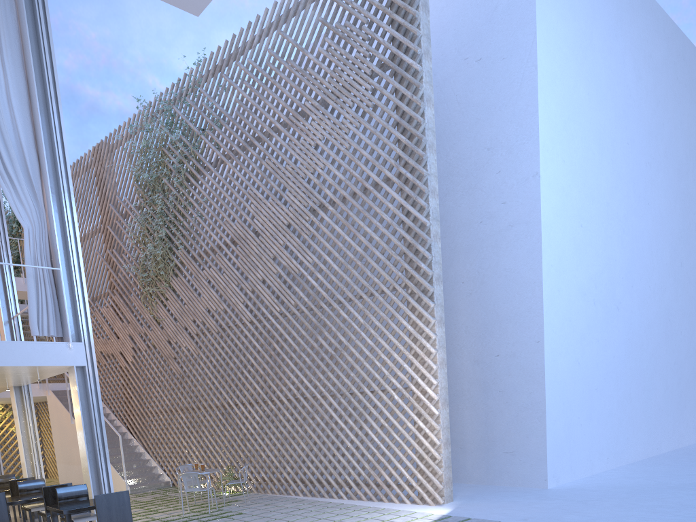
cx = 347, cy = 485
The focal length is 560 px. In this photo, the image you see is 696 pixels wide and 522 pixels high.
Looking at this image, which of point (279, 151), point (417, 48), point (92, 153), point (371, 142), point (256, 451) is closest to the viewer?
point (417, 48)

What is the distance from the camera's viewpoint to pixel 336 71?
14.0 feet

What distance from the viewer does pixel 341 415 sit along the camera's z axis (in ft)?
15.9

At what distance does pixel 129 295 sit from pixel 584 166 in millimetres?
5033

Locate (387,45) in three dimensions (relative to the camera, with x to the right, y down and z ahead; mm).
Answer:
(276, -3111, 3954)

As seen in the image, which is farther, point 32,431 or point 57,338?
point 32,431

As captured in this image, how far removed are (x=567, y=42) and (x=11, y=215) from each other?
7.83m

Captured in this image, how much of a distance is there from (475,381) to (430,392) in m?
1.07

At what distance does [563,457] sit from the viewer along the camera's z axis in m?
4.85

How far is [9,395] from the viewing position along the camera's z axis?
708cm

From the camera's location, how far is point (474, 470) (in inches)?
205

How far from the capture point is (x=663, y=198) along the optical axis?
6.06m

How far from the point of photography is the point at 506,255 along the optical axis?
4.64 meters

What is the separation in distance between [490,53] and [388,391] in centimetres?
285

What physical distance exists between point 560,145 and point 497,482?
280 centimetres

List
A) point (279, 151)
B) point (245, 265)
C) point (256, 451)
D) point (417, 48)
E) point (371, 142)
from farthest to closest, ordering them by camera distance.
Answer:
point (256, 451) > point (245, 265) > point (279, 151) > point (371, 142) > point (417, 48)

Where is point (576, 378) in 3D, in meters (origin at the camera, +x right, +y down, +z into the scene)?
(2.01, -0.94, 4.92)

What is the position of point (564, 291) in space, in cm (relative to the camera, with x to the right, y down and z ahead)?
(182, -163, 470)

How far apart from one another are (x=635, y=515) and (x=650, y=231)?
3.97 metres

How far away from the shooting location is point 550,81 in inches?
172

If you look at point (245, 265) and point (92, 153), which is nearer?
point (245, 265)

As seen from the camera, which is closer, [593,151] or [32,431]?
[593,151]

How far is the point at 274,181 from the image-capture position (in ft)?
16.3
